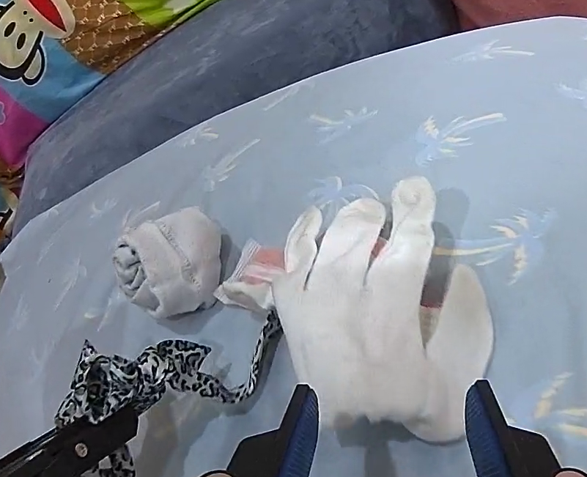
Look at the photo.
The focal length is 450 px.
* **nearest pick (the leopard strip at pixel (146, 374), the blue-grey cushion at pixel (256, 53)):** The leopard strip.
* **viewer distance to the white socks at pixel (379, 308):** 16.0 centimetres.
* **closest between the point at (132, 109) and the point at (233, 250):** The point at (233, 250).
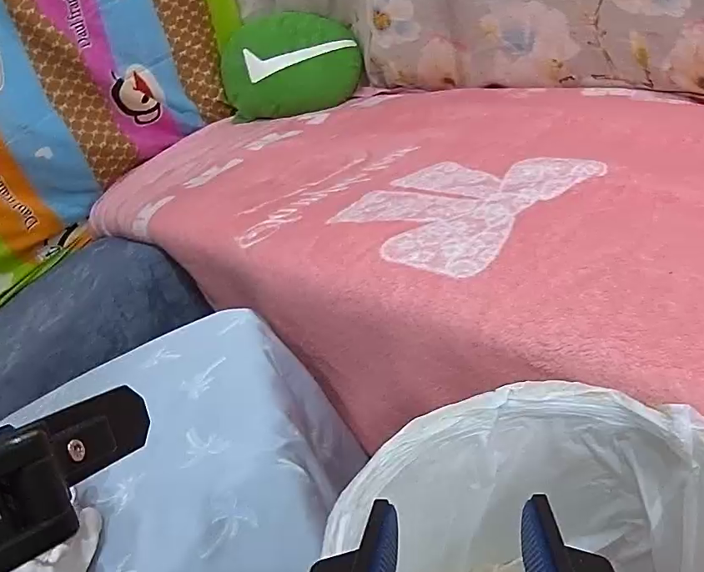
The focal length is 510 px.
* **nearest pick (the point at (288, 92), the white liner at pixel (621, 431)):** The white liner at pixel (621, 431).
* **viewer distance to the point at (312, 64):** 118.7 centimetres.
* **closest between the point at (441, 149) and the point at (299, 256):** The point at (299, 256).
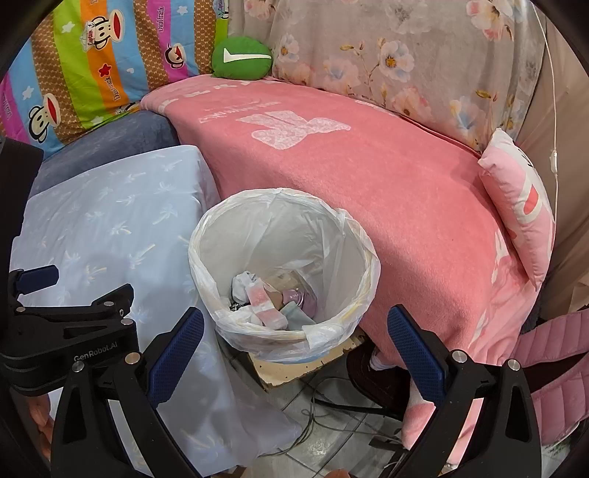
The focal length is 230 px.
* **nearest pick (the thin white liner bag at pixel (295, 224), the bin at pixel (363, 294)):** The bin.
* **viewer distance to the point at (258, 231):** 41.6 centimetres.
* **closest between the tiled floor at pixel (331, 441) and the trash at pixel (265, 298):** The trash.
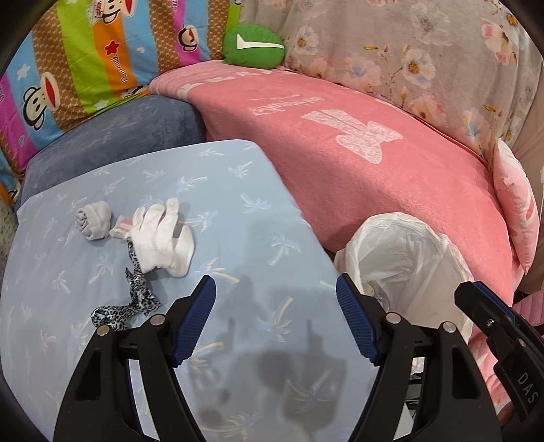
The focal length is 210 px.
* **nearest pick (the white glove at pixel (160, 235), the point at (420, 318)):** The white glove at pixel (160, 235).
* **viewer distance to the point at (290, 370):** 17.1 centimetres.
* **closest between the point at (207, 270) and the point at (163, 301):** The point at (163, 301).
